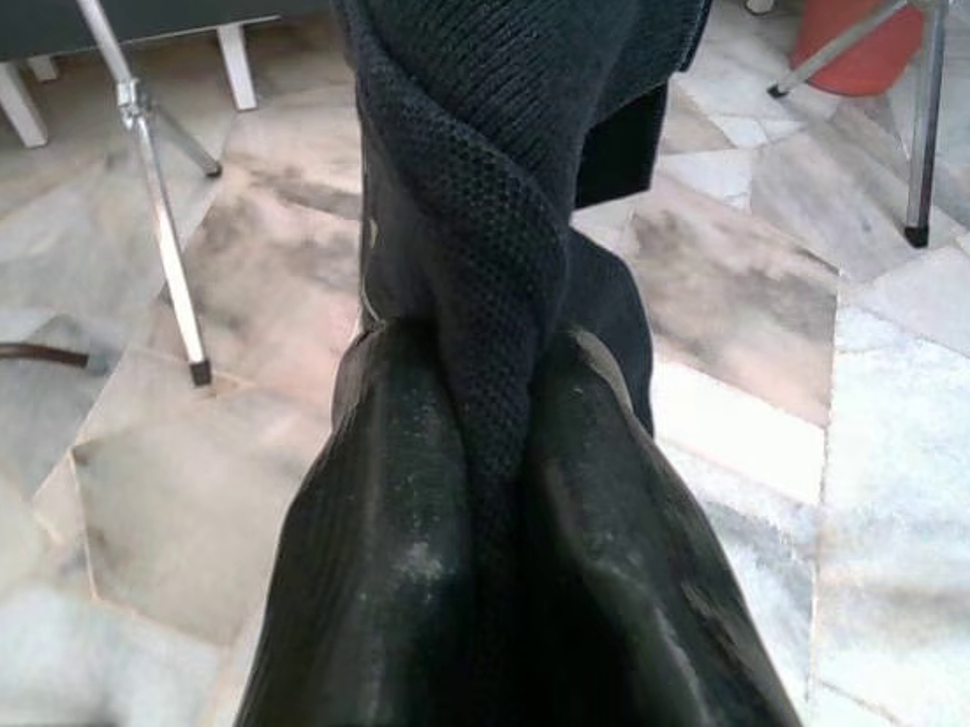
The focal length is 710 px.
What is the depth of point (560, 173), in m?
0.07
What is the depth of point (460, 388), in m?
0.07
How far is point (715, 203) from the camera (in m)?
1.08
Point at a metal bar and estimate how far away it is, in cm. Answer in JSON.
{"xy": [925, 146], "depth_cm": 98.0}
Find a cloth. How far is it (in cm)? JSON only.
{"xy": [521, 18], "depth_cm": 6.3}
